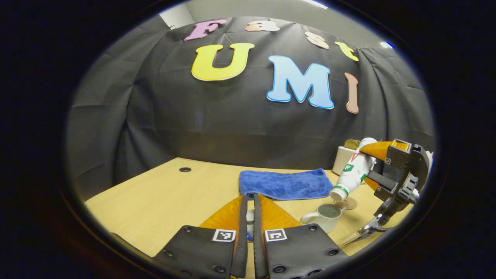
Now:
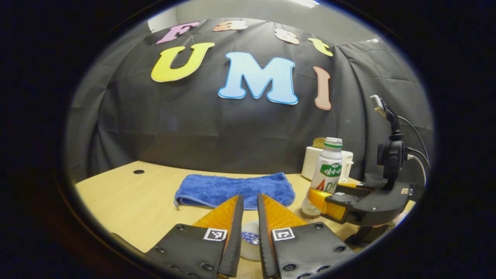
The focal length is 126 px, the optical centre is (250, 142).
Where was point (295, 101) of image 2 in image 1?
[332, 106]
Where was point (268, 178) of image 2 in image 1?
[310, 173]
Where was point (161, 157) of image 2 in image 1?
[205, 154]
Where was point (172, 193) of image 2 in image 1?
[231, 189]
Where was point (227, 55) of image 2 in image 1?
[269, 58]
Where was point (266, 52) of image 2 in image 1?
[303, 57]
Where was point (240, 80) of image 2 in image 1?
[285, 84]
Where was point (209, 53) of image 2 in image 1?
[250, 54]
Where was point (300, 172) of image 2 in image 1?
[331, 168]
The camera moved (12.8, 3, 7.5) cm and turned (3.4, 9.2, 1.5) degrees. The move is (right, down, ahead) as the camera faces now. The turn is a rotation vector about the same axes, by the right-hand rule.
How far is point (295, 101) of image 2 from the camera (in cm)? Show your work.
Same point in image 1: (332, 106)
Lens distortion: too large to triangulate
Estimated depth: about 60.0 cm
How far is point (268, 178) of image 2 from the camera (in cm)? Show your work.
Same point in image 1: (310, 173)
Lens distortion: too large to triangulate
Estimated depth: about 48.7 cm
